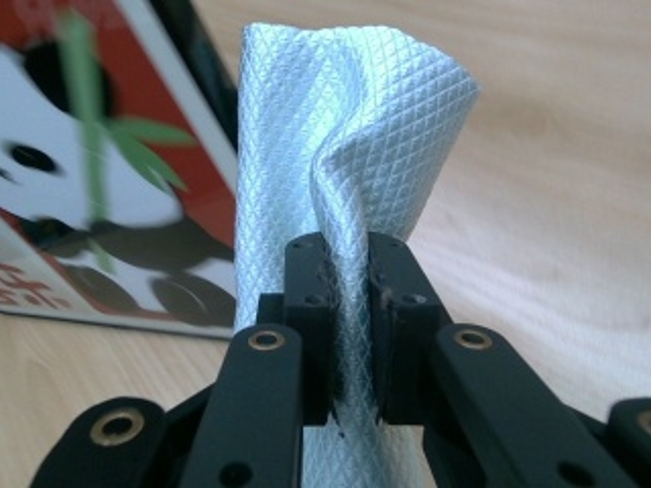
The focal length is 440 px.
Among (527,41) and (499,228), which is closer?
(499,228)

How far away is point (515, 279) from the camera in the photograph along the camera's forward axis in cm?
18.7

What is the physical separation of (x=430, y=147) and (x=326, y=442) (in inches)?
2.56

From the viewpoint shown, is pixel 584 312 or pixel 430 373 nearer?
pixel 430 373

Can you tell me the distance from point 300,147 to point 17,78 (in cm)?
9.6

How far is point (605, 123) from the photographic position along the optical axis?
19.9 cm

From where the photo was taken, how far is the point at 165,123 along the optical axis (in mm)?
126

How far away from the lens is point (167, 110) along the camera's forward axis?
0.403 feet

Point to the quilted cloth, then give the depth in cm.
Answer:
[344, 133], 9.2 cm

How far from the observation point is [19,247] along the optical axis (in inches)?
8.57

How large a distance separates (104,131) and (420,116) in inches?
3.90

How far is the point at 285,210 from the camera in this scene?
99mm

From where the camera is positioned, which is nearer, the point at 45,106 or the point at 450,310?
the point at 45,106

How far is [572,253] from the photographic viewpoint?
18.3 centimetres

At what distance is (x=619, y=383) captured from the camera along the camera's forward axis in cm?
16.0

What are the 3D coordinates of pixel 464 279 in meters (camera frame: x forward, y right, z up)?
(0.196, 0.061, -0.016)

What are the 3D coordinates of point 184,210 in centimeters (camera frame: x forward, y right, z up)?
(15.6, -5.1, 1.2)

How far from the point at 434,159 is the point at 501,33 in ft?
0.609
